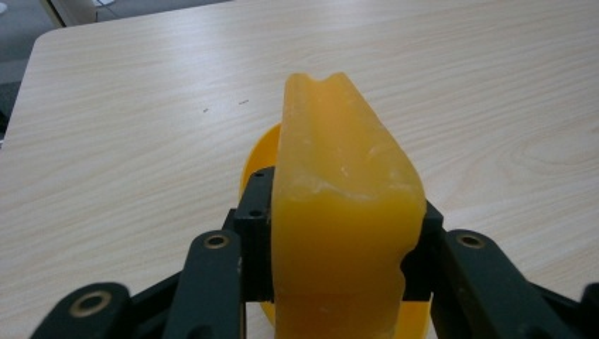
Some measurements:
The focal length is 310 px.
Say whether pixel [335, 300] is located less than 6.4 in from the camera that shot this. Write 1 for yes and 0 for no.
1

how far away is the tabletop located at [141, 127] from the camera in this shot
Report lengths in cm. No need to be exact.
24 cm.

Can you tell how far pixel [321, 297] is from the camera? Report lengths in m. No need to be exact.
0.07 m.

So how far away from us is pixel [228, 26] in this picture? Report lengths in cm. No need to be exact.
35 cm.

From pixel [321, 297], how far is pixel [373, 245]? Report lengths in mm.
19 mm.

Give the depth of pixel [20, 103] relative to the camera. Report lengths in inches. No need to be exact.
10 in.

